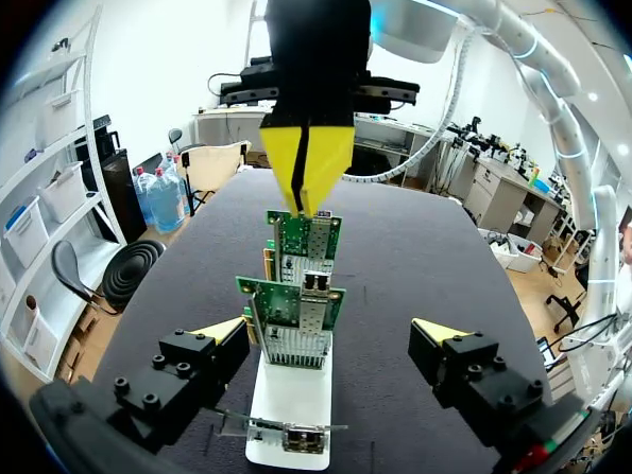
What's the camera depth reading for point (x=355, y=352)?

23.6 cm

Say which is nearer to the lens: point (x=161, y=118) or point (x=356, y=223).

point (x=356, y=223)

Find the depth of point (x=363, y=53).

11.0 cm

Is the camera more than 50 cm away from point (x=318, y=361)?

no

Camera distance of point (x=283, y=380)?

19.4 cm

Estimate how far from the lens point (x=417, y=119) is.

236.4 cm

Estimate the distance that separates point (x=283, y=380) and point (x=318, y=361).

4.7 cm

